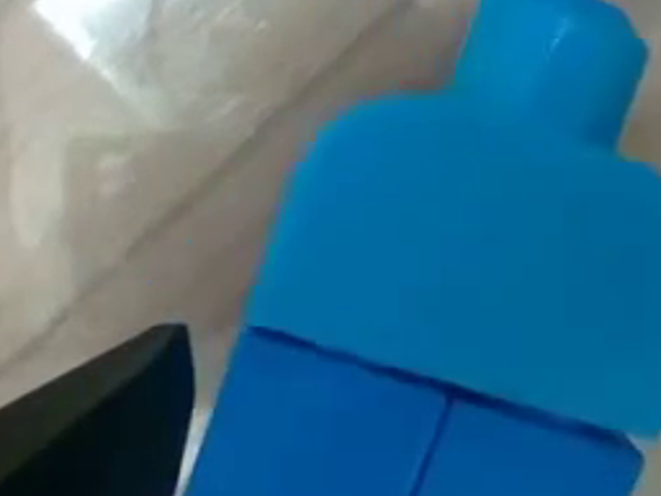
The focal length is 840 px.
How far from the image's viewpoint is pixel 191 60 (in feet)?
0.475

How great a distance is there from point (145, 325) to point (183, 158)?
3.1 centimetres

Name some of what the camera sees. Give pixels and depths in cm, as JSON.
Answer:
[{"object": "blue figure-shaped toy", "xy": [479, 291], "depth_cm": 11.7}]

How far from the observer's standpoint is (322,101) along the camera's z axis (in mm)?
146

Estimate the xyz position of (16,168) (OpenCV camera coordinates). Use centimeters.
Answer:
(-5.4, -1.4, 14.9)

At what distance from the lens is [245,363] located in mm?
121

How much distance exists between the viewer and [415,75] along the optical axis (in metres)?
0.145

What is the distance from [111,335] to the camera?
0.510 ft

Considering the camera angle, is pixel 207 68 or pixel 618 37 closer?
pixel 618 37

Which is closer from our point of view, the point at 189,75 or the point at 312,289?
the point at 312,289

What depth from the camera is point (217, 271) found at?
0.153 m

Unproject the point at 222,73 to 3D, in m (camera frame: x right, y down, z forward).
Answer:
(-0.018, -0.030, 0.145)

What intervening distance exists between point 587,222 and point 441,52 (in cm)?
4.5

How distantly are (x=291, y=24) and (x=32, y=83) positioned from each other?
0.045 m

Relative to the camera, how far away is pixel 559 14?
0.376 feet

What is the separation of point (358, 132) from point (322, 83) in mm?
33

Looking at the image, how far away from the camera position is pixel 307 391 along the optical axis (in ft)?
0.398
